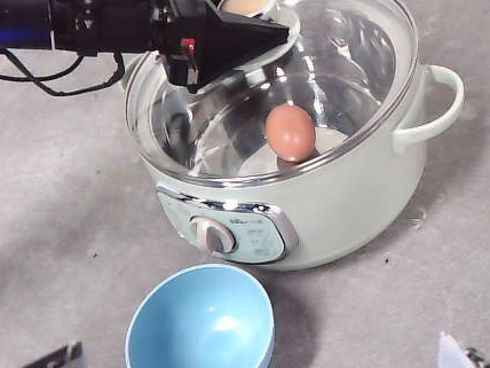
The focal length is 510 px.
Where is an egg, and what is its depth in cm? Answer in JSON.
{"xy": [289, 125], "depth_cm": 44.0}
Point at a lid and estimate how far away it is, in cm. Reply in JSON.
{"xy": [347, 68], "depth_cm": 46.6}
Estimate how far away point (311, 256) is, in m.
0.42
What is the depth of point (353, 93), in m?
0.48
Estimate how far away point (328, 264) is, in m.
0.46
